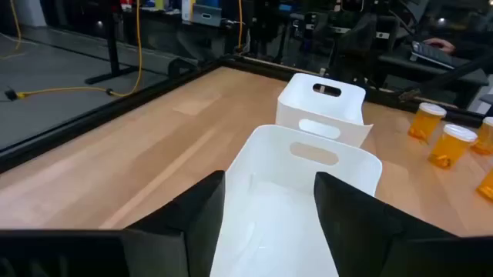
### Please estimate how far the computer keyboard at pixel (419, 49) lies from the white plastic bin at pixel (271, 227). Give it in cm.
115.1 cm

